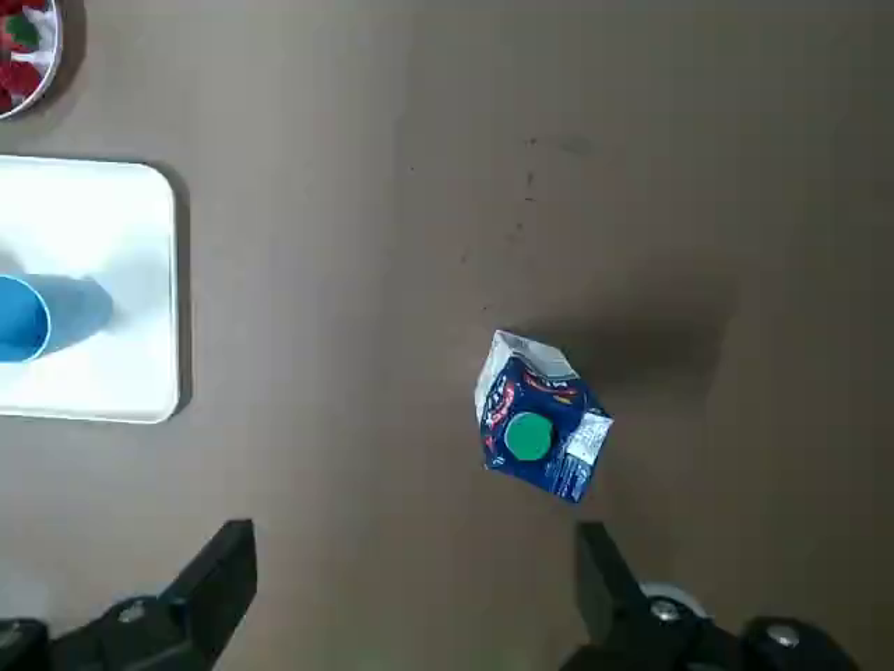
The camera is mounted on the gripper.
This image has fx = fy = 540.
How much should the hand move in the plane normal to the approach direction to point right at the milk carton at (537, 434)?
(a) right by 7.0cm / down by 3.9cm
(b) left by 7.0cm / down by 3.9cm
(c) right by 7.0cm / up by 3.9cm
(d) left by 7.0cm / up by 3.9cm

(a) right by 7.0cm / down by 3.9cm

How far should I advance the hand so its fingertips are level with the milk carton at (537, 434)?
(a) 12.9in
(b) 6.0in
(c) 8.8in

(c) 8.8in

